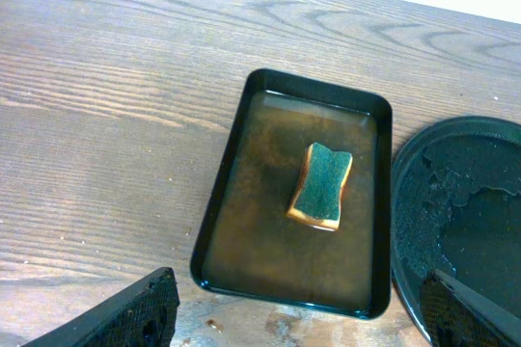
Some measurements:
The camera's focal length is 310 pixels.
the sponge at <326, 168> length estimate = 9.0 centimetres
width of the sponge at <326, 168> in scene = 4.8 centimetres
